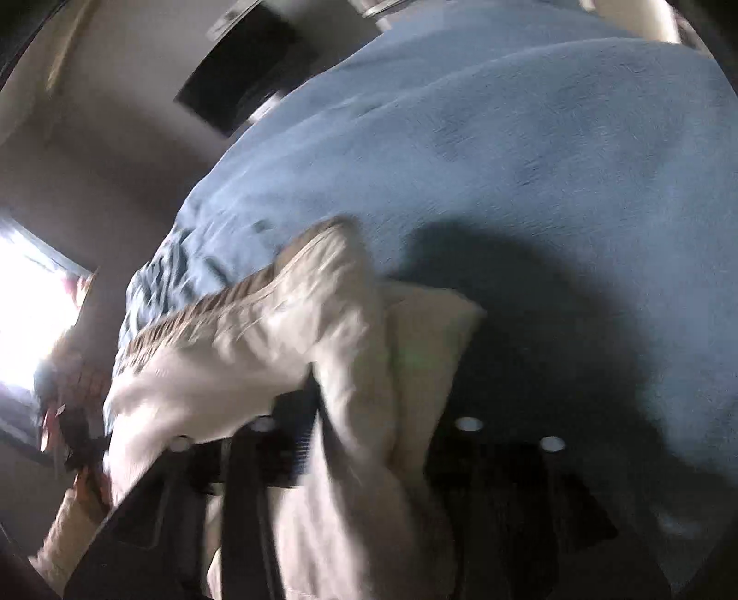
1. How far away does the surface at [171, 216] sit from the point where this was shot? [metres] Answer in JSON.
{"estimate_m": 1.713}
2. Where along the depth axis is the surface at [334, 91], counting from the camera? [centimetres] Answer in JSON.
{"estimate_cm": 32.2}
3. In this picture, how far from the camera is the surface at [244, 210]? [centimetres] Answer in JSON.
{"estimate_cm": 38.2}
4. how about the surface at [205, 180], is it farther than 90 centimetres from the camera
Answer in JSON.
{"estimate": false}
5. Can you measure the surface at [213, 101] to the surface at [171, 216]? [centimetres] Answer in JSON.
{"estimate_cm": 104.7}
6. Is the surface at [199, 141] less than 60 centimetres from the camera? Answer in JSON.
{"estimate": false}
